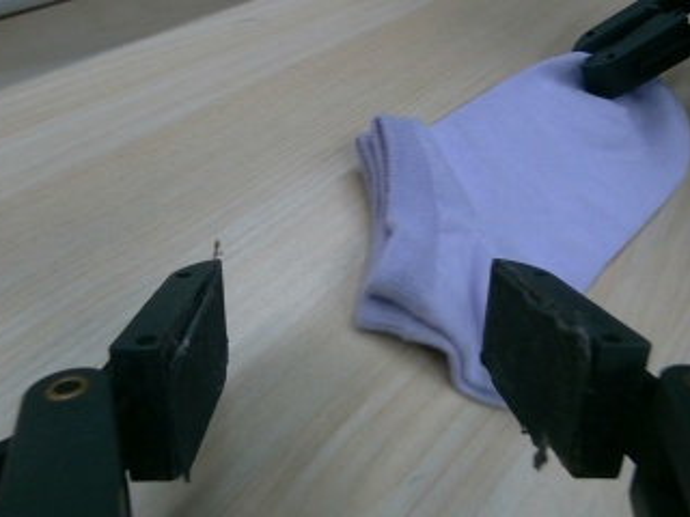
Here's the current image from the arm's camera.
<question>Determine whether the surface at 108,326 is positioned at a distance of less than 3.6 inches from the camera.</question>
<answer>no</answer>
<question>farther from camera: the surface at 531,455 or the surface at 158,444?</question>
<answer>the surface at 531,455</answer>
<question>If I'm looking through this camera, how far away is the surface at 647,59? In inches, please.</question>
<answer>approx. 8 inches</answer>
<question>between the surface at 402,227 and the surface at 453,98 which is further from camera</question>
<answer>the surface at 453,98</answer>
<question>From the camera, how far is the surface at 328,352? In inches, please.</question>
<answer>approx. 5 inches</answer>
